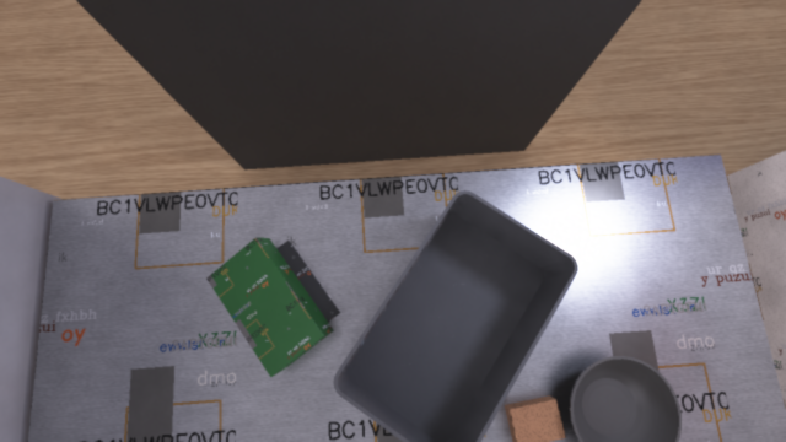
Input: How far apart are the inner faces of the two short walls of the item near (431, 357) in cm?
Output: 24.0 cm
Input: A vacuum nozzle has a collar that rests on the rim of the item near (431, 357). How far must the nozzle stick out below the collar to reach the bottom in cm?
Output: 9.3 cm
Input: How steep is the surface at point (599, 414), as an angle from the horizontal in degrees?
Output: 0°
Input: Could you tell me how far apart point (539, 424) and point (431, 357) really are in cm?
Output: 13.8 cm
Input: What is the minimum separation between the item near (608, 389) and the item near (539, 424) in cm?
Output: 1.1 cm
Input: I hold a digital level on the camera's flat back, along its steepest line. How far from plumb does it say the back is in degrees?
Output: 77°
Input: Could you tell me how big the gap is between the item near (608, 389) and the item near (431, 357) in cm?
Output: 7.3 cm
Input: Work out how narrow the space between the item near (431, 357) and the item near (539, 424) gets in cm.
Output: 3.1 cm
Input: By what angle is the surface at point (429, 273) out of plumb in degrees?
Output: 90°
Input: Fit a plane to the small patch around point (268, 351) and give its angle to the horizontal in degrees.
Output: 14°
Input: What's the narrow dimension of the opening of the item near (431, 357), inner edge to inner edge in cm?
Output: 14.3 cm
